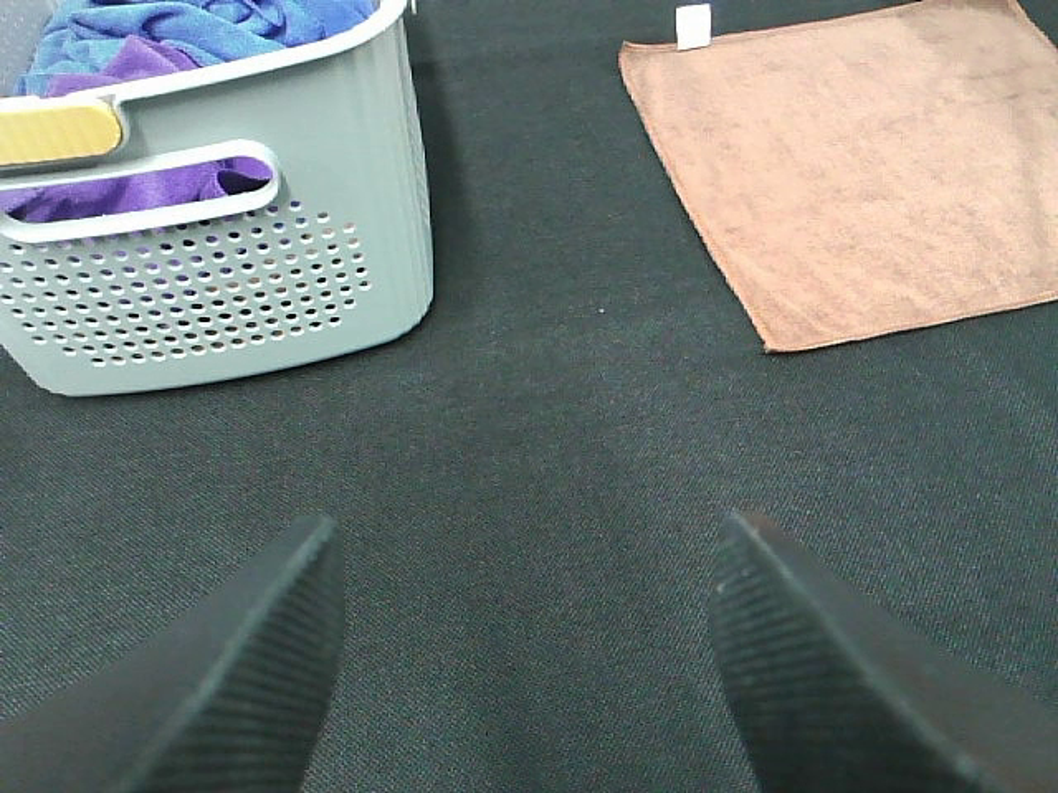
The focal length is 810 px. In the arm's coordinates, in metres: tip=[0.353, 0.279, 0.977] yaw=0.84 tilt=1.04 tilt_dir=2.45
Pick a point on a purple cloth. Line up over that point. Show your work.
Purple cloth: pixel (151, 184)
Spot straight below the gripper: below the picture
Error right in the picture ≈ -0.173 m
Error up in the picture ≈ 0.241 m
Picture right, in the arm's axes = (cos(yaw), sin(yaw)) = (cos(0.84), sin(0.84)) = (0.667, 0.745)
Picture up, in the arm's axes = (-sin(yaw), cos(yaw)) = (-0.745, 0.667)
Move = error right × picture right + error up × picture up = -0.173 × (0.667, 0.745) + 0.241 × (-0.745, 0.667) = (-0.295, 0.032) m
Target = tip + move = (0.353, 0.279) + (-0.295, 0.032) = (0.058, 0.311) m
Length of the move = √((-0.295)² + 0.032²) = 0.297 m
Lined up before moving (within 0.02 m)? 0.297 ≥ 0.02, so no
